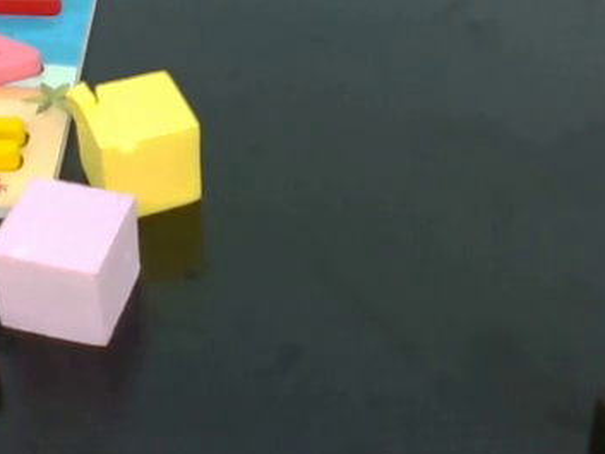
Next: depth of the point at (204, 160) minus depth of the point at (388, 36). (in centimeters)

-5.2 cm

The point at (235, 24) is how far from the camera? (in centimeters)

33.8 cm

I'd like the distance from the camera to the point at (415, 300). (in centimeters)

26.3 cm

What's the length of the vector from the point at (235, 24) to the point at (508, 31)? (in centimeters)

9.3 cm

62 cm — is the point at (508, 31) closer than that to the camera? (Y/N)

Y

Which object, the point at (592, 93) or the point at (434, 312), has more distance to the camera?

the point at (592, 93)

